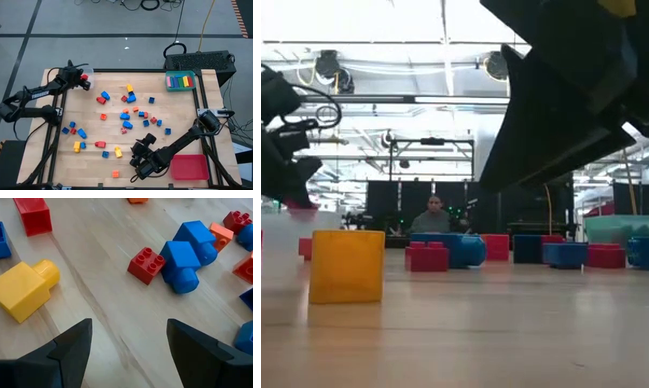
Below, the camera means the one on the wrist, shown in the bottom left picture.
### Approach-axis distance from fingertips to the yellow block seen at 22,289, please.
The yellow block seen at 22,289: 0.037m.

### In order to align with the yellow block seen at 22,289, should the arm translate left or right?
Left, that's it.

